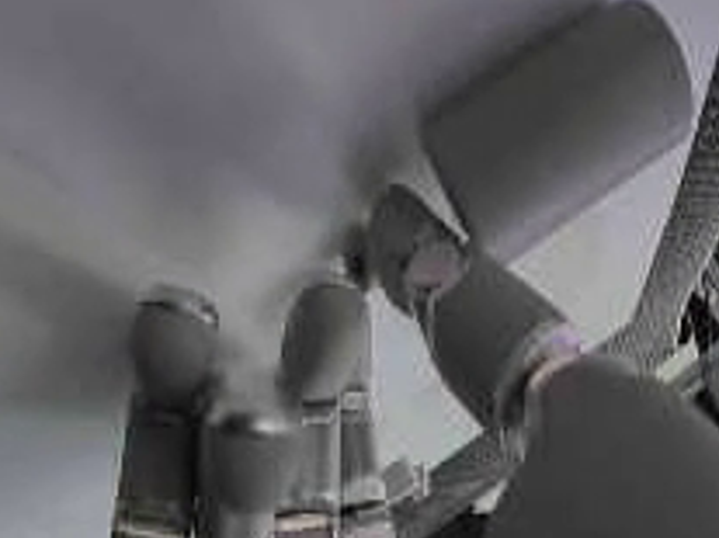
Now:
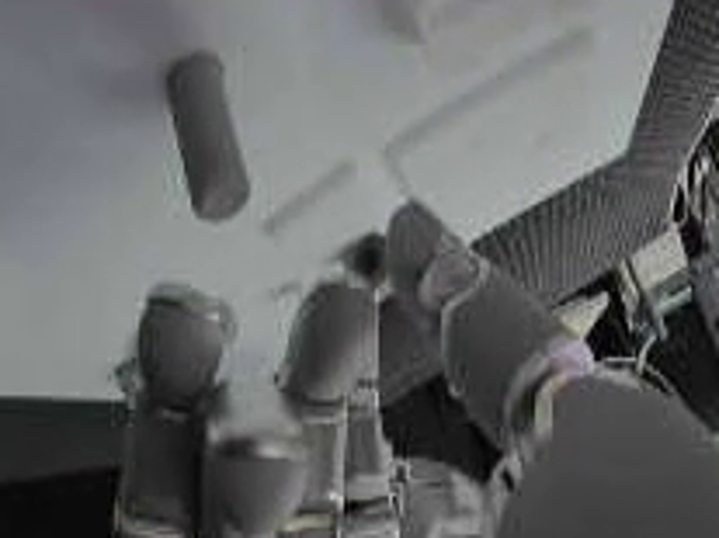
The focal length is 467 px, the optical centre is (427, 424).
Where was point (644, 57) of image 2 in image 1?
[650, 232]
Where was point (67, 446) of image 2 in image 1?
out of view
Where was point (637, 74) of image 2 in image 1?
[643, 249]
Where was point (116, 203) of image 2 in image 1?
[107, 507]
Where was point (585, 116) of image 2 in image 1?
[591, 299]
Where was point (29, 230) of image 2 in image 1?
out of view
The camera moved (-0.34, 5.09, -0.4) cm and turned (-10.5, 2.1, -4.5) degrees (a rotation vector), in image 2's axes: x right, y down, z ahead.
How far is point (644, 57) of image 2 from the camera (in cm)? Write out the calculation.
Same point in image 1: (650, 232)
Lens distortion: too large to triangulate
Depth by eye ≈ 20.7 cm
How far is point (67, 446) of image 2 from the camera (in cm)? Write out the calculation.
Same point in image 1: out of view, so can't triangulate
Depth by eye ≈ 30.1 cm
